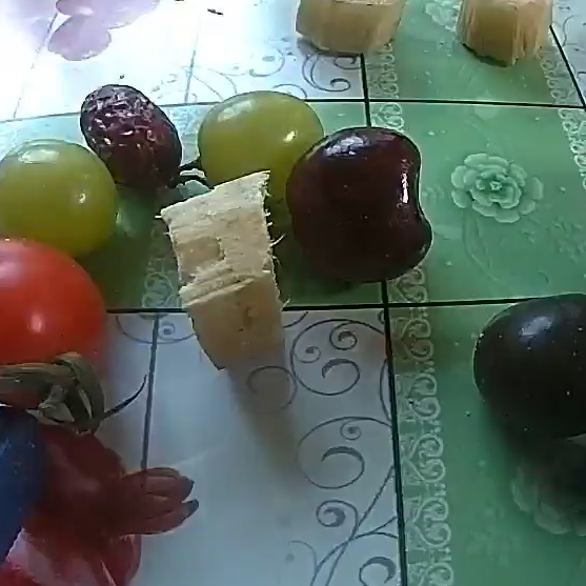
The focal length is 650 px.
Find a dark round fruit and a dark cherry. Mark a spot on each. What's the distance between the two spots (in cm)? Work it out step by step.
Dark round fruit: at (549, 363), depth ~ 10.3 cm
Dark cherry: at (351, 197), depth ~ 11.9 cm
Difference across the image ~ 4.4 cm
Depth difference = 11.9 - 10.3 = 1.6 cm
Straight-line distance = sqrt(difference across the image**2 + depth difference**2) = sqrt(4.4**2 + 1.6**2) = 4.7 cm
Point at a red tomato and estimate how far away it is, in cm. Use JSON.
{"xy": [18, 301], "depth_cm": 10.1}
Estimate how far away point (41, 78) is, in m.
0.17
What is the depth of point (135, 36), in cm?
18.0
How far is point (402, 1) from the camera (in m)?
0.16
